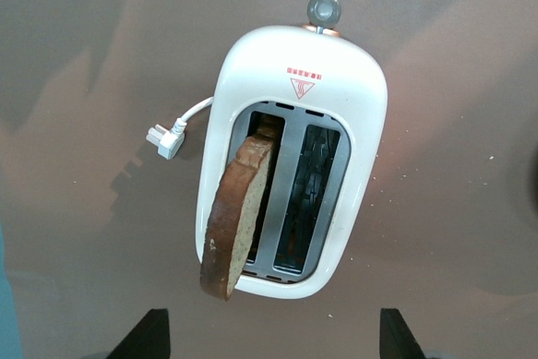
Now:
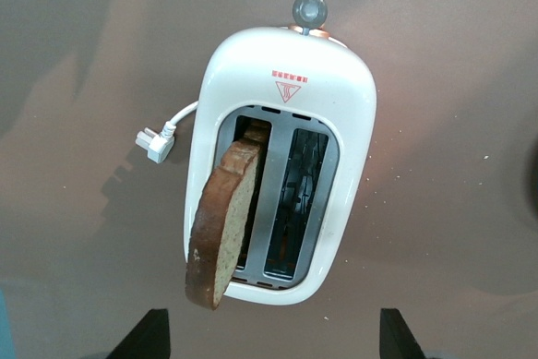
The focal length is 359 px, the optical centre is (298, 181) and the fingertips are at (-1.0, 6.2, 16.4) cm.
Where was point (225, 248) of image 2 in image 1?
[239, 239]
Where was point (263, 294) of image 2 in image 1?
[272, 288]
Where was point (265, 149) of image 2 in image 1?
[277, 145]
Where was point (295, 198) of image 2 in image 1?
[304, 195]
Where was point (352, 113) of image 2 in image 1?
[364, 111]
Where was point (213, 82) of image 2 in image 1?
[229, 78]
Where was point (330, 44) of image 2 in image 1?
[344, 43]
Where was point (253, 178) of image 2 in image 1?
[265, 173]
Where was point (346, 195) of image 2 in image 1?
[356, 191]
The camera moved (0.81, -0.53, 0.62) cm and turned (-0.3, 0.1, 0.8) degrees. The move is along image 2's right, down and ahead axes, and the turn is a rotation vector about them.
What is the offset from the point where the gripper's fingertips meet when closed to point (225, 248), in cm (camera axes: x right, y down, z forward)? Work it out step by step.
In image 1: (239, 239)
Lens distortion: small
With the camera's turn undone = (239, 239) rotated by (0.3, -0.1, -0.8) degrees = (239, 238)
Disparity in x = 239 - 225 = 14 px
Pixels from centre = 239 - 298 = -59 px
Depth = (focal length · move right - pixels from centre · move ahead) / disparity = (359 · 0.81 - (-59) · 0.62) / 14 = (290.79 - (-36.58)) / 14 = 327.37 / 14 = 23.4 cm
Right of the camera = (x - centre x) · depth / focal length = (225 - 298) · 23.4 / 359 = -4.8 cm
Down from the camera = (y - centre y) · depth / focal length = (248 - 181) · 23.4 / 359 = 4.4 cm
Offset = (right, down, depth) - fingertips = (-4.8, 4.4, 23.4) - (-1.0, 6.2, 16.4) = (-3.8, -1.8, 7.0) cm
Between the fingers? no
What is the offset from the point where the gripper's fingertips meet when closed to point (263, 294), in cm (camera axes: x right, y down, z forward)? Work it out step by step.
In image 1: (272, 288)
Lens distortion: small
With the camera's turn undone = (272, 288) rotated by (0.3, -0.1, -0.8) degrees = (273, 286)
Disparity in x = 273 - 263 = 10 px
Pixels from centre = 273 - 298 = -25 px
Depth = (focal length · move right - pixels from centre · move ahead) / disparity = (359 · 0.81 - (-25) · 0.62) / 10 = (290.79 - (-15.5)) / 10 = 306.29 / 10 = 30.6 cm
Right of the camera = (x - centre x) · depth / focal length = (263 - 298) · 30.6 / 359 = -3.0 cm
Down from the camera = (y - centre y) · depth / focal length = (294 - 181) · 30.6 / 359 = 9.6 cm
Offset = (right, down, depth) - fingertips = (-3.0, 9.6, 30.6) - (-1.0, 6.2, 16.4) = (-2.0, 3.4, 14.2) cm
Between the fingers? no
